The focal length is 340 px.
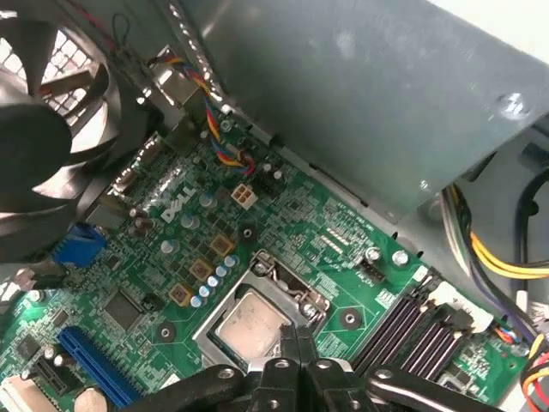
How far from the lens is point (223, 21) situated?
5.00 inches

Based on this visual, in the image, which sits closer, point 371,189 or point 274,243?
point 371,189

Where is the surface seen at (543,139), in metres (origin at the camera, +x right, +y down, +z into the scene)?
(0.159, -0.042, 0.198)

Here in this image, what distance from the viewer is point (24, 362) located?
206 mm

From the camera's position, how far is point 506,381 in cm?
17.1

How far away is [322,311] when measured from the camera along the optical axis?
18.5 centimetres

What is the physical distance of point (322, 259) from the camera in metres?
0.194

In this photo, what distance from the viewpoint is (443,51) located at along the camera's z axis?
6.7cm

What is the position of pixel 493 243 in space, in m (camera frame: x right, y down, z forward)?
(0.126, 0.019, 0.194)

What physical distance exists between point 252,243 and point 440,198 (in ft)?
0.350

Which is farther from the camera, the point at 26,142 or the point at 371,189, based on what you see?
the point at 371,189

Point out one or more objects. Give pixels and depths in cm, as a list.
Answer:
- green motherboard (172, 258): 20.5 cm
- dark fan (43, 112): 11.6 cm
- socket (287, 276): 19.2 cm
- cpu (250, 322): 18.6 cm

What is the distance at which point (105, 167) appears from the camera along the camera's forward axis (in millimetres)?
161

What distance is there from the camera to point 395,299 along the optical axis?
0.606ft

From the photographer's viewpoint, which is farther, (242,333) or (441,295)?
(242,333)

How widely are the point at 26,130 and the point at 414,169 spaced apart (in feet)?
0.441

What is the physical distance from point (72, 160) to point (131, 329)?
10.6 cm

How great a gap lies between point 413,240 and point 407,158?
95 mm
